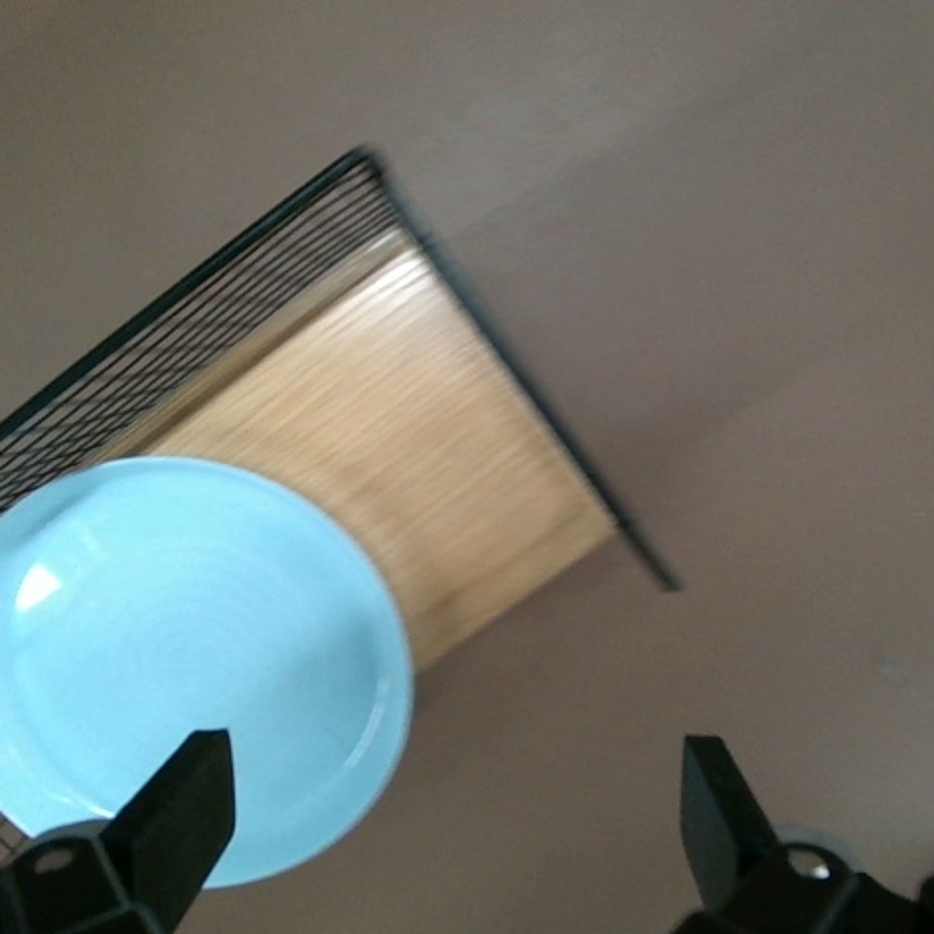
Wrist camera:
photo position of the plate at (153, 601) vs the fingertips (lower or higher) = Higher.
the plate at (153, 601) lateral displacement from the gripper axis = Left: 5.2 inches.
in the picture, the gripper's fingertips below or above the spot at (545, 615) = Below.
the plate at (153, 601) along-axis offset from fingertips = 5.5 inches.
